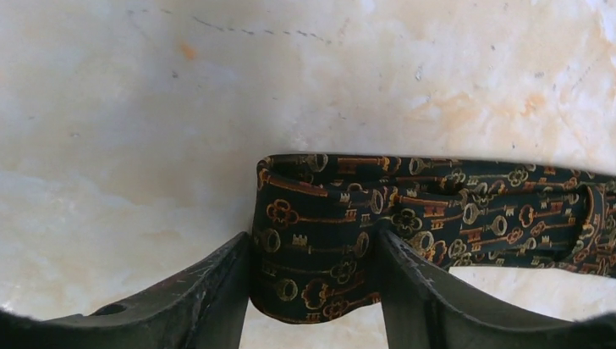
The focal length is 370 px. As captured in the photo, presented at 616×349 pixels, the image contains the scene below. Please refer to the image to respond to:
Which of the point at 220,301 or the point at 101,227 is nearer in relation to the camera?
the point at 220,301

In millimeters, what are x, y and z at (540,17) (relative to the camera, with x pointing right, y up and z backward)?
(108, 73, -167)

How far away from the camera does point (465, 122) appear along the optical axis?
0.17 meters

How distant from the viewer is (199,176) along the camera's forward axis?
0.14 m

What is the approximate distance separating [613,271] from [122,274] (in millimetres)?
298

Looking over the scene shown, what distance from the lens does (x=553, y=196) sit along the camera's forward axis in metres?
0.19

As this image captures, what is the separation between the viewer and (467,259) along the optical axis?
0.18 metres

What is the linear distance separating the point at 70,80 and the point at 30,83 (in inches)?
0.42

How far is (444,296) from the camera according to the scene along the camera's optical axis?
0.08m

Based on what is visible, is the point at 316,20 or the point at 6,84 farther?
the point at 316,20

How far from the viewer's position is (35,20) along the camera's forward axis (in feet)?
0.36

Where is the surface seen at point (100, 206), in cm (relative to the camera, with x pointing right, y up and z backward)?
(-7.3, -1.1, -13.0)

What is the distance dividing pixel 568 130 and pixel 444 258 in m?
0.10

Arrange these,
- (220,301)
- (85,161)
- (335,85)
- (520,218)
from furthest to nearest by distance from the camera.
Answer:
1. (520,218)
2. (335,85)
3. (85,161)
4. (220,301)

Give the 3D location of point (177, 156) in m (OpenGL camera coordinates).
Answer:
(-0.047, 0.006, -0.133)

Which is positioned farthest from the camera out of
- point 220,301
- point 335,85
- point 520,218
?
point 520,218

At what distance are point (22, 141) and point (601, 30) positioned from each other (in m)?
0.26

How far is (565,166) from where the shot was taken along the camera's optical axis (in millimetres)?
202

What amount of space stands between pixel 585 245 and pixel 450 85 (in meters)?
0.14

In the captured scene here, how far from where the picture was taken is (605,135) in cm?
20.6

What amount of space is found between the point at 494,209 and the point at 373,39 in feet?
0.34

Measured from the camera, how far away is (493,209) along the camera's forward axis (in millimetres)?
177

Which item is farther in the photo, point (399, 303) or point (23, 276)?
point (23, 276)
